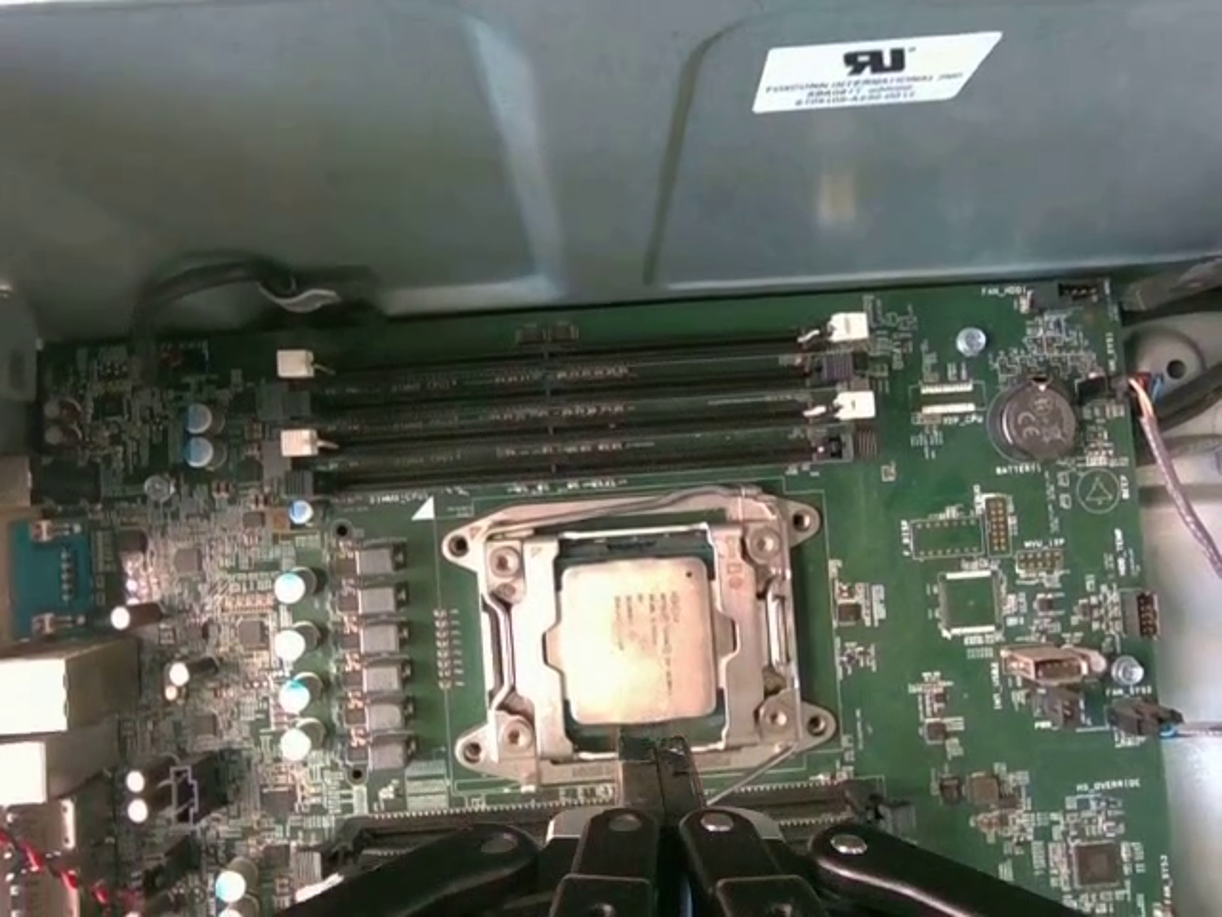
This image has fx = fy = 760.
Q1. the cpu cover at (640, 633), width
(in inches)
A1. 1.7 inches

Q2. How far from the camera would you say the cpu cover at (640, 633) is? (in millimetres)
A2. 198 millimetres

